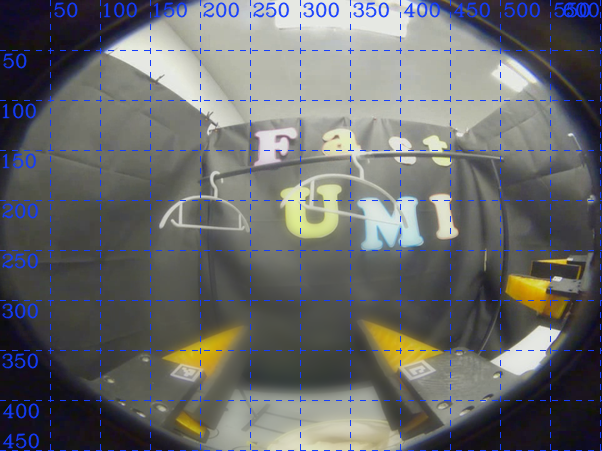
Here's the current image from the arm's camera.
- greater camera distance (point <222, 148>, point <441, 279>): point <222, 148>
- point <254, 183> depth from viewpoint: 110 cm
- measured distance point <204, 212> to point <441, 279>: 139 cm
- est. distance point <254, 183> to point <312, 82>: 186 cm
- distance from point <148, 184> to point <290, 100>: 228 cm
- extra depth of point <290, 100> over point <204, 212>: 107 cm
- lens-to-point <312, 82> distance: 182 cm
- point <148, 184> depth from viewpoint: 75 cm
